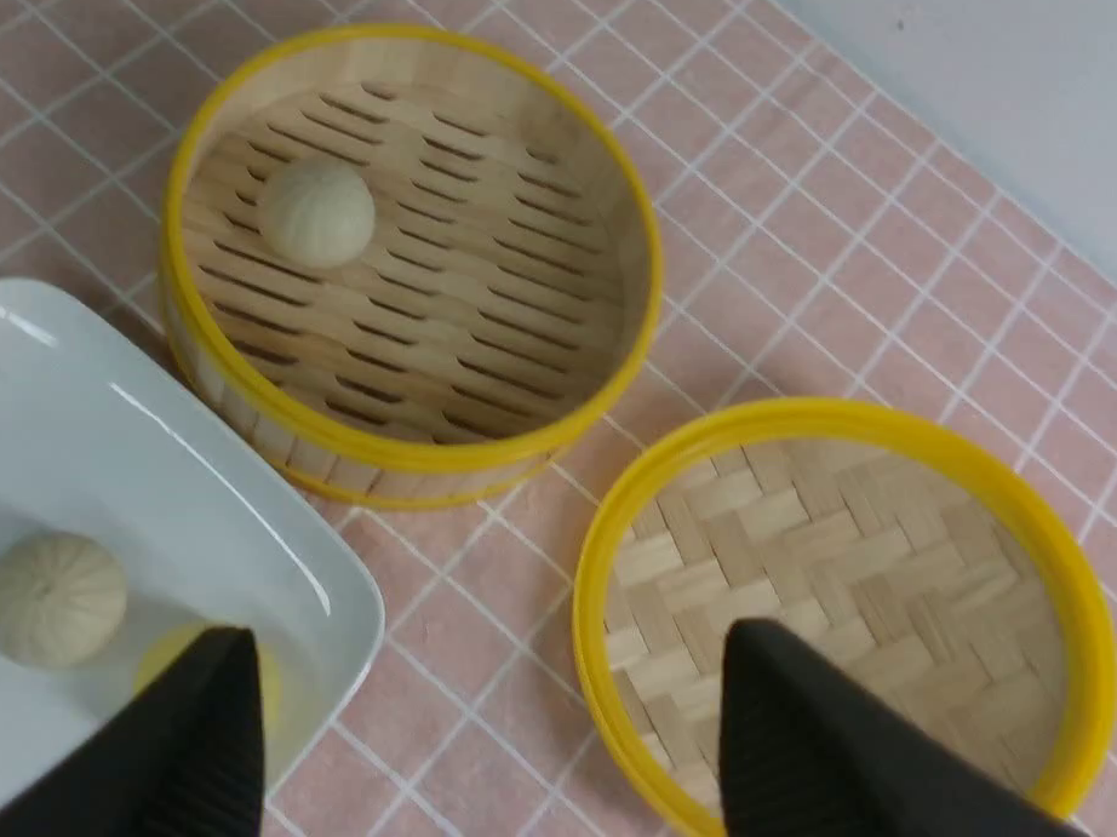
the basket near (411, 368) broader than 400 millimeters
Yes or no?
no
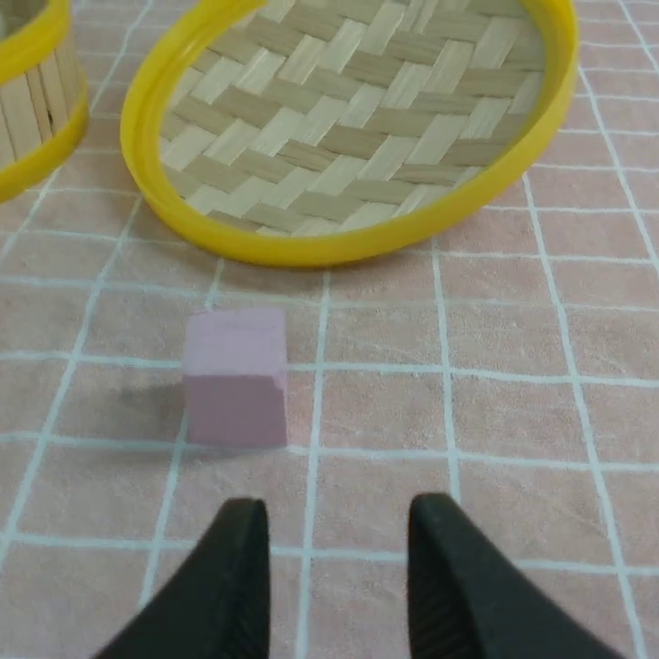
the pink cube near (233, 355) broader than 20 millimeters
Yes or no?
yes
